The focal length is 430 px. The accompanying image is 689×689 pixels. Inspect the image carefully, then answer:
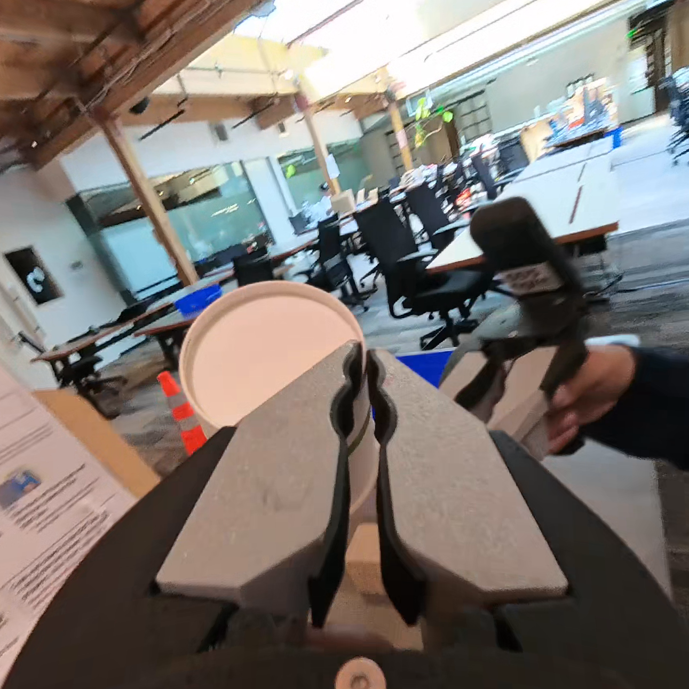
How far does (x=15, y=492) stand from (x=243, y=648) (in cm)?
50.8

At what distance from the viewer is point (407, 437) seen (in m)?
0.091

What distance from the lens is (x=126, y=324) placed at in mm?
4248

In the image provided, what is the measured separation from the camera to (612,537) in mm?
67

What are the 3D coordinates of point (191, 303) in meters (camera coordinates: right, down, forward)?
(-1.132, -0.265, 3.292)

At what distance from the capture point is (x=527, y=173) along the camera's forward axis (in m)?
4.082

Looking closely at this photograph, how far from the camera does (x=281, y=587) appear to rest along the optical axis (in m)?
0.064

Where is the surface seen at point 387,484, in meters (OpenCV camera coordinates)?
(0.008, 0.027, 0.079)

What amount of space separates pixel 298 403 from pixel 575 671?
0.237 ft

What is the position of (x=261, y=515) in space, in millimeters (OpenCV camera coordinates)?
(-15, 31, 73)

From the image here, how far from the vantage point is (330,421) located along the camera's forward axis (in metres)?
0.097

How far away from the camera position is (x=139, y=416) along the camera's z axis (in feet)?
13.307

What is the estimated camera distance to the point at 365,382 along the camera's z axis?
0.132 metres

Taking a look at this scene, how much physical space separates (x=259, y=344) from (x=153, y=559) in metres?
0.090

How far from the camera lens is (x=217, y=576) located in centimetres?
6.3
